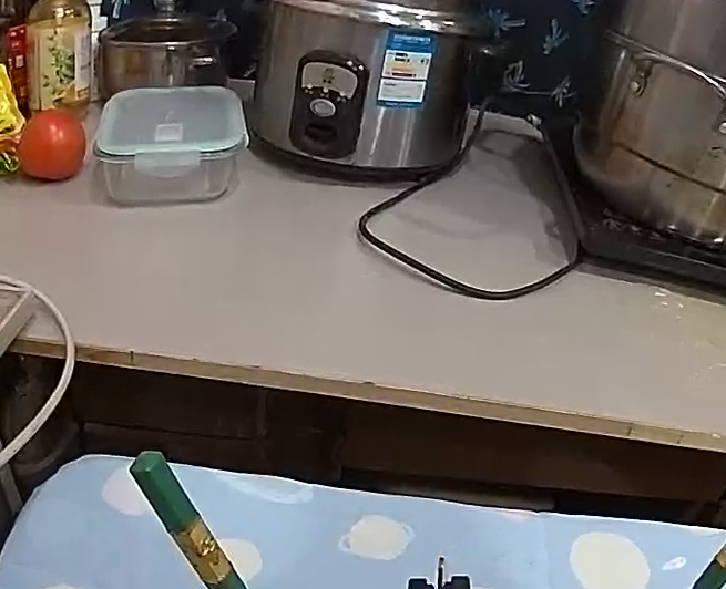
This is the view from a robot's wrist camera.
How far are point (x=341, y=102) and point (x=60, y=538) from each other in inches? Use a full sentence.
Answer:
The direct distance between point (x=341, y=102) and point (x=60, y=538) works out to 18.4 in.
Am I right that point (x=9, y=238) is closer to the camera than point (x=60, y=538), or not? (Y/N)
Answer:
N.
Estimate the camera's range to point (x=341, y=102). (in inches) Use a full sentence.
Answer:
The depth at point (x=341, y=102) is 25.8 in.
Which one is farther, camera-wise: point (x=603, y=404) or point (x=446, y=460)? Use a full sentence.
Answer:
Ranking point (x=603, y=404) and point (x=446, y=460) by depth, the farther comes out as point (x=446, y=460).
what is distance of point (x=721, y=204) to the camera
(in inches) Use a full sentence.
Answer:
Measured from the camera, point (x=721, y=204) is 23.3 in away.
